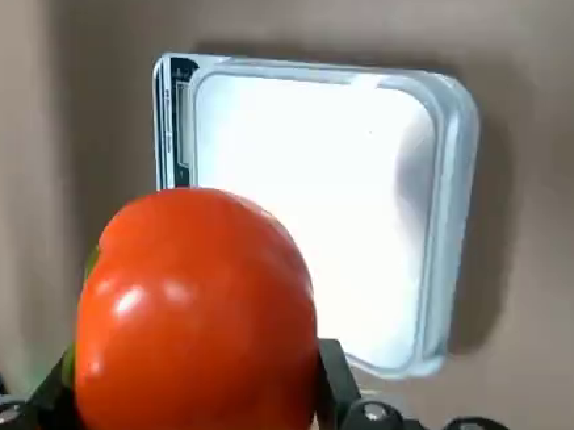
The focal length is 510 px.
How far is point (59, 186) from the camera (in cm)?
48.8
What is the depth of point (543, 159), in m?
0.207
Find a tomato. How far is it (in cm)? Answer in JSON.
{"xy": [196, 350], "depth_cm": 11.4}
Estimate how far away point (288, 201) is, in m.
0.259
